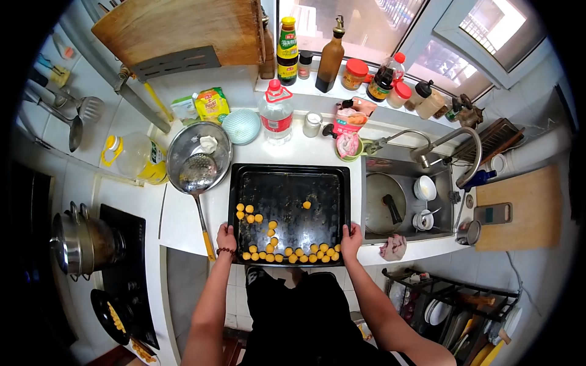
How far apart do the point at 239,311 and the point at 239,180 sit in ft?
4.418

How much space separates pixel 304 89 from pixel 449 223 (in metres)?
1.027

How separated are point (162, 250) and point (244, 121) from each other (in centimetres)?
67.8

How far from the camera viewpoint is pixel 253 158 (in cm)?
69.8

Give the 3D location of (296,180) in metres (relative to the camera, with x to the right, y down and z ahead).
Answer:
(-0.003, 0.006, 0.688)

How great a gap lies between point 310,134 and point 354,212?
1.127ft

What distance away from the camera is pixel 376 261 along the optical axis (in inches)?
25.81

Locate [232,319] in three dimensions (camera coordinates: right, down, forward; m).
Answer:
(-0.575, 1.243, 1.233)

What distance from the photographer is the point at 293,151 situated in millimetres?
724

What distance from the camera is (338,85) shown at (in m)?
0.647

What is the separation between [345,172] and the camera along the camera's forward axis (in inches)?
26.91

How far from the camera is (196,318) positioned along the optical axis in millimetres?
300

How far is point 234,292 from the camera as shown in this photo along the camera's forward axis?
1.322m

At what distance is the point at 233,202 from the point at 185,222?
250mm

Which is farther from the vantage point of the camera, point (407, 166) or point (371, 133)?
point (407, 166)

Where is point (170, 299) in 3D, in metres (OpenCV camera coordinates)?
(-0.647, 0.616, 0.639)

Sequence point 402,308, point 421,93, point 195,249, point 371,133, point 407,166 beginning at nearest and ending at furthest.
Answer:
1. point 421,93
2. point 195,249
3. point 371,133
4. point 407,166
5. point 402,308

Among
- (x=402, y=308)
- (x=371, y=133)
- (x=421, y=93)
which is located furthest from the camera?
(x=402, y=308)

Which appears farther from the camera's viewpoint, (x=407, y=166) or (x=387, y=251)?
(x=407, y=166)

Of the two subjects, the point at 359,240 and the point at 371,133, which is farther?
the point at 371,133

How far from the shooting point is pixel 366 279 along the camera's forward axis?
0.462 metres

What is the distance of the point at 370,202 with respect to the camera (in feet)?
2.884

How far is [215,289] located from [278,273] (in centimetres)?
105.1
